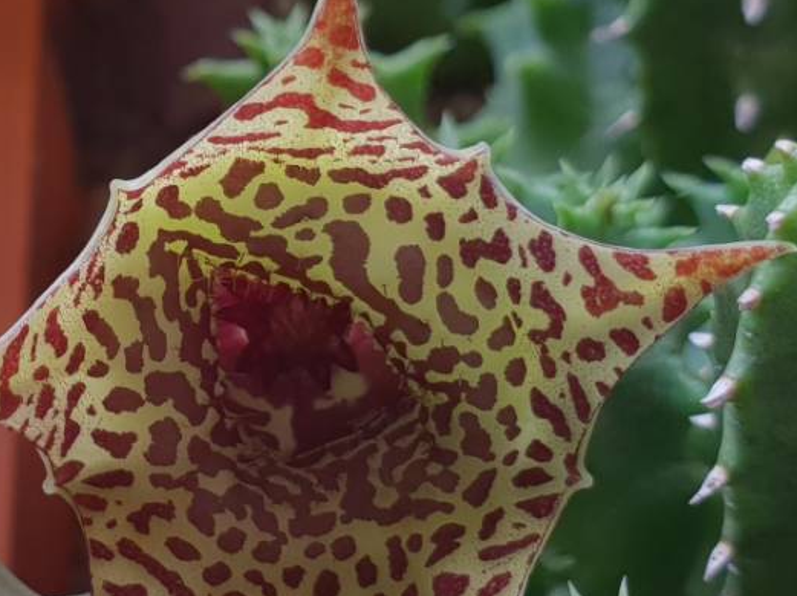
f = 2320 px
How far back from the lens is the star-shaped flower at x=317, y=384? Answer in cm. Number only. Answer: 13.1
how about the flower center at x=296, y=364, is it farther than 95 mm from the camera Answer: yes
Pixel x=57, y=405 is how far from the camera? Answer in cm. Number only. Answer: 12.2
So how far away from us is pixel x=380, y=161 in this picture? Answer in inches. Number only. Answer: 4.6
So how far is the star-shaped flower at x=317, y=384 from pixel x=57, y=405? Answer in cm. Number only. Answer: 1.6
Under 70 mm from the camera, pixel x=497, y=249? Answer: no
